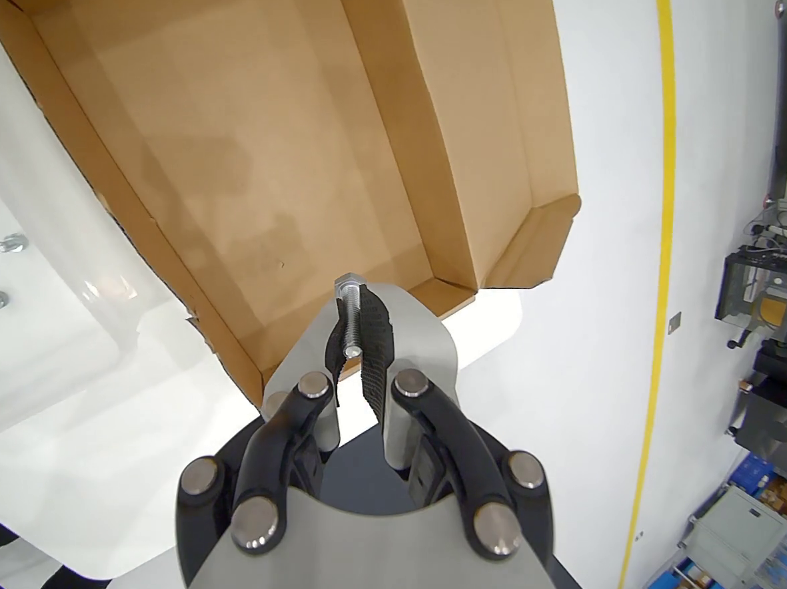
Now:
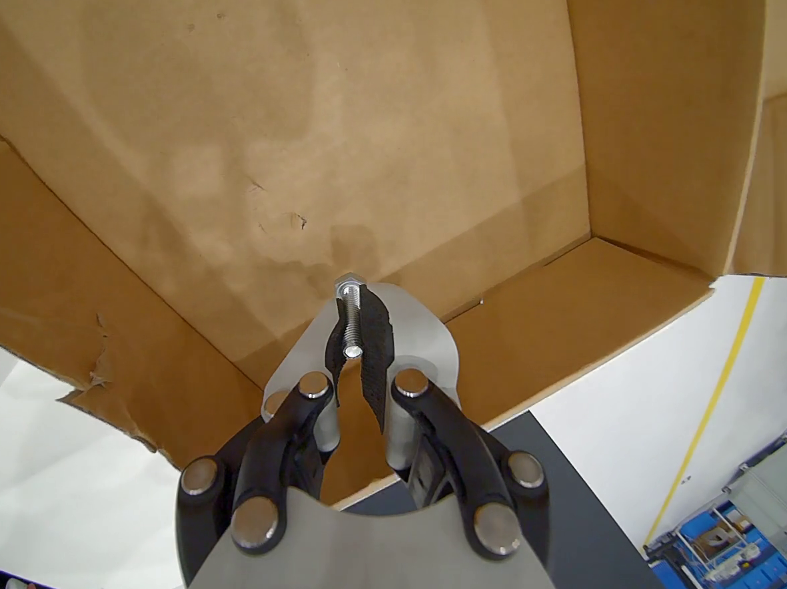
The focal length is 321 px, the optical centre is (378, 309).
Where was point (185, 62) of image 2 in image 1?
[239, 196]
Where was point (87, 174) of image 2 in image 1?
[186, 237]
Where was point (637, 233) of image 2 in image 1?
[449, 273]
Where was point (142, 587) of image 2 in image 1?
[122, 557]
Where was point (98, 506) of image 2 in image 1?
[118, 455]
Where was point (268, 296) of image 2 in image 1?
[261, 301]
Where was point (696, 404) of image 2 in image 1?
[630, 454]
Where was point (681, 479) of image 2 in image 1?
[634, 536]
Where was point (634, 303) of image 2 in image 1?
[444, 304]
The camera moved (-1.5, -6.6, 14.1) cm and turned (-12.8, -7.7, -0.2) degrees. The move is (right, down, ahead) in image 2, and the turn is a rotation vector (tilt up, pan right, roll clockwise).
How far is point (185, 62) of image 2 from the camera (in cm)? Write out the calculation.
Match in image 1: (239, 196)
Lens distortion: too large to triangulate
Depth ≈ 9.9 cm
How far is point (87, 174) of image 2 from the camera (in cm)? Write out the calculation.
Match in image 1: (186, 237)
Lens distortion: too large to triangulate
Depth ≈ 10.7 cm
